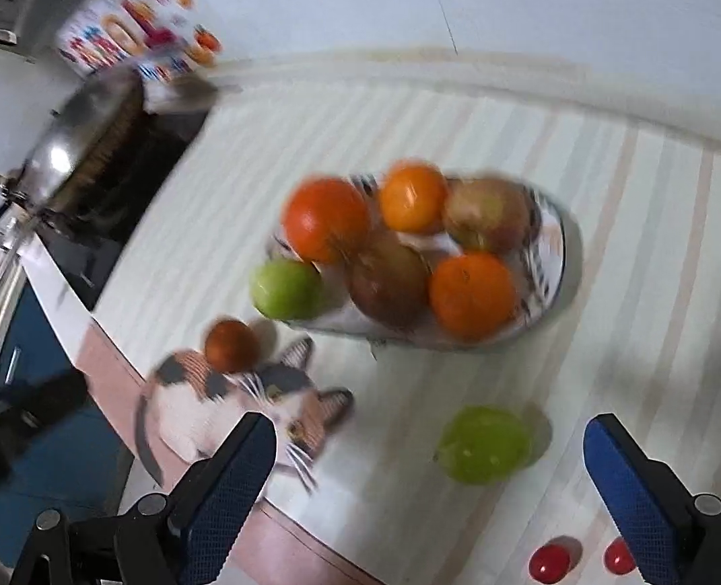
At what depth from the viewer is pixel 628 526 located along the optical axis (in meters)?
0.069

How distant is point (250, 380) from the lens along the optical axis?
15.29 inches

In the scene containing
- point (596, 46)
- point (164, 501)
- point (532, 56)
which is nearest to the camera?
point (164, 501)

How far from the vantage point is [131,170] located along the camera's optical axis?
60.3cm

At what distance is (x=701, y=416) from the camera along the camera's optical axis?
21.1 centimetres

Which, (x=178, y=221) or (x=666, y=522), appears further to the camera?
(x=178, y=221)

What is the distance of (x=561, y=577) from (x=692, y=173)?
357 millimetres

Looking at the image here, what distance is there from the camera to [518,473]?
0.846 ft

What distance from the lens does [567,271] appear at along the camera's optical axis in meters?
0.301

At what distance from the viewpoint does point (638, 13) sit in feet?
0.744

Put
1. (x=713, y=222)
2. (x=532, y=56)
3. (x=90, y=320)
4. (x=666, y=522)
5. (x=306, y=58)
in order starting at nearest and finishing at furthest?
(x=666, y=522), (x=713, y=222), (x=532, y=56), (x=306, y=58), (x=90, y=320)

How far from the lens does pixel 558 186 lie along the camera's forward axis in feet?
1.092

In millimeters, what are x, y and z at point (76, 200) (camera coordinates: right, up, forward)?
(-488, 155, 572)

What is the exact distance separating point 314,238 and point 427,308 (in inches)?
4.21

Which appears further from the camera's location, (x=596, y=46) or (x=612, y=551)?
(x=596, y=46)

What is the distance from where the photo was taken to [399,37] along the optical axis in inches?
16.29

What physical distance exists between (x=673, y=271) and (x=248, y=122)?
584 millimetres

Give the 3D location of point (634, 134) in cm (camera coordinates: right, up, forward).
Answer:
(25.9, 15.9, 31.8)

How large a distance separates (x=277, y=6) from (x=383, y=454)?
53.4 cm

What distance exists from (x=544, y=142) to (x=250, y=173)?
36.3 cm

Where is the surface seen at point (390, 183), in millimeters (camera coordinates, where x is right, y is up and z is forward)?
(23, 89, 330)

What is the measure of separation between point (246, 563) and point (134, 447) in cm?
21.2

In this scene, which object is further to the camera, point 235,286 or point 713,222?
point 235,286
